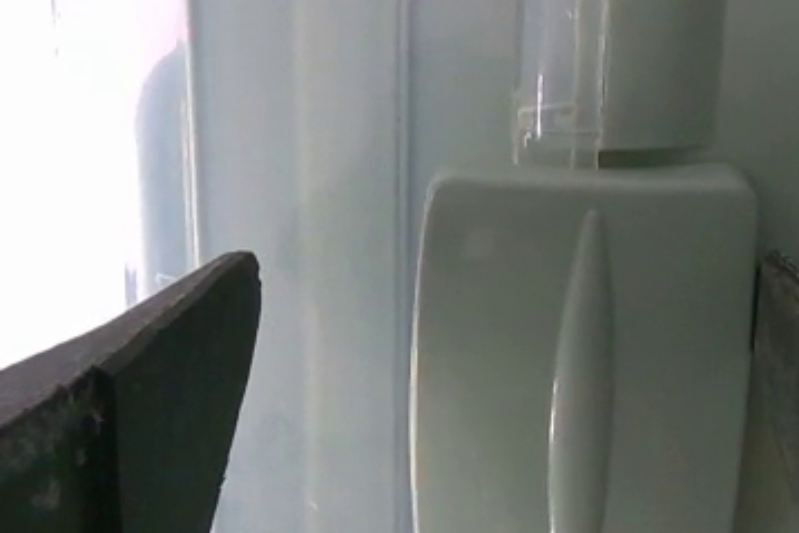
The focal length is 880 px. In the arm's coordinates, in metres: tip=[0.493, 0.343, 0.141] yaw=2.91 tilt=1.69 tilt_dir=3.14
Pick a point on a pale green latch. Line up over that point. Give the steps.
Pale green latch: at (583, 456)
Going straight down, the gripper lands at: (690, 292)
Error right in the image ~ -0.027 m
Error up in the image ~ 0.010 m (measured in the arm's xy plane; from this camera angle, the point appears below the landing spot)
Image right, in the arm's axes = (cos(yaw), sin(yaw)) = (cos(2.91), sin(2.91)) = (-0.973, 0.230)
Image up, in the arm's axes = (-sin(yaw), cos(yaw)) = (-0.230, -0.973)
Move = error right * image right + error up * image up = -0.027 * (-0.973, 0.230) + 0.010 * (-0.230, -0.973) = (0.024, -0.016) m
New position = tip + move = (0.493, 0.343) + (0.024, -0.016) = (0.517, 0.327) m
Distance to move = sqrt(0.024**2 + (-0.016)**2) = 0.029 m
Lined up before the move (within 0.02 m)? 0.029 >= 0.02, so no
